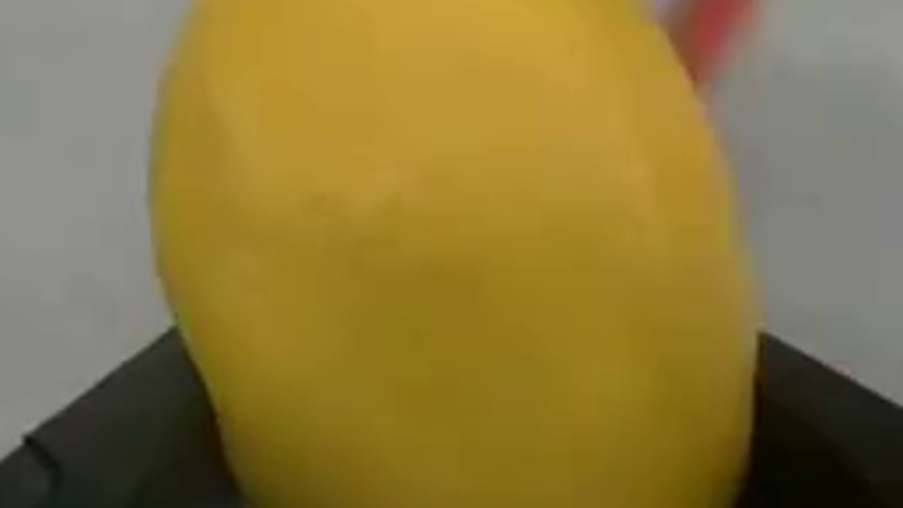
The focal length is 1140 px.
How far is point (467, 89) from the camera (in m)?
0.09
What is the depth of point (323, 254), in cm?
8.7
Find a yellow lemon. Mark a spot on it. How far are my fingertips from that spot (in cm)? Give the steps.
Where the fingertips would meet: at (491, 354), depth ≈ 10.9 cm
Yellow lemon: at (456, 250), depth ≈ 8.6 cm
Ahead = object depth - fingertip depth = 8.6 - 10.9 = -2.3 cm
Right of the fingertips ≈ -0.5 cm
Down from the fingertips ≈ -1.2 cm
Straight-line distance = √(ahead² + right² + down²) = √((-2.3)² + (-0.5)² + (-1.2)²) = 2.6 cm
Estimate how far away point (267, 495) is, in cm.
9.3
